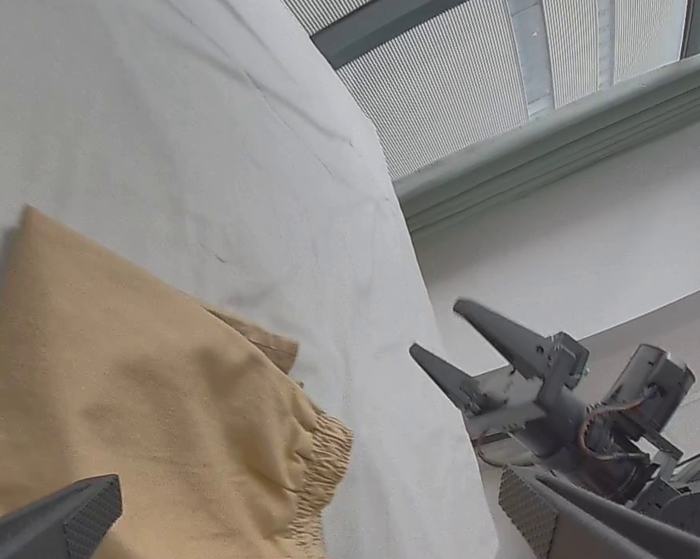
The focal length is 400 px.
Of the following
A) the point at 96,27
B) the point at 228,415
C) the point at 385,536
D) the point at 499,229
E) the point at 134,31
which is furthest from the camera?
the point at 499,229

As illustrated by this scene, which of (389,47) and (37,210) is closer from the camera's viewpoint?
(37,210)

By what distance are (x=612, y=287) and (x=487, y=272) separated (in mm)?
592

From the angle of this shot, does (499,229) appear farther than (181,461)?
Yes

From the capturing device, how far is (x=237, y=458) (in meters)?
0.208

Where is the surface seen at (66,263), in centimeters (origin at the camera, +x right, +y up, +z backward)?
(-12.9, 0.7, -15.8)

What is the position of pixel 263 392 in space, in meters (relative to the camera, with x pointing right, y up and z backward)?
(-0.051, -0.068, -0.233)

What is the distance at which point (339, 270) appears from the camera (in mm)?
547

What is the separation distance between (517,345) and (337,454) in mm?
146

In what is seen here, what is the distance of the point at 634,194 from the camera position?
68.65 inches

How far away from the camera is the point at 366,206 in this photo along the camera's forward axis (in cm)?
83.5

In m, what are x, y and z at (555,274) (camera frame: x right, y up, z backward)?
(0.962, 0.021, -1.808)

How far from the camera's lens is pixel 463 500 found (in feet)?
2.358

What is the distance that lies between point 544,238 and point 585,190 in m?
0.331

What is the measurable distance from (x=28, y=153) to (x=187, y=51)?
0.867 ft

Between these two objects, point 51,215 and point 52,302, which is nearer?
point 52,302

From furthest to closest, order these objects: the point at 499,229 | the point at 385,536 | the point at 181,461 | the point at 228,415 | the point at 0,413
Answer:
the point at 499,229 > the point at 385,536 > the point at 228,415 > the point at 181,461 > the point at 0,413

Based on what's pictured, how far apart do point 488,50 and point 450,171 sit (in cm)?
54.0

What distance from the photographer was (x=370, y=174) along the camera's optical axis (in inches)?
40.66

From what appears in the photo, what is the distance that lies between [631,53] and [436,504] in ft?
6.169

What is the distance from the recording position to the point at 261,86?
532 millimetres

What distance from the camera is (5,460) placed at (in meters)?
0.101

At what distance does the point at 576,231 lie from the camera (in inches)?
71.56
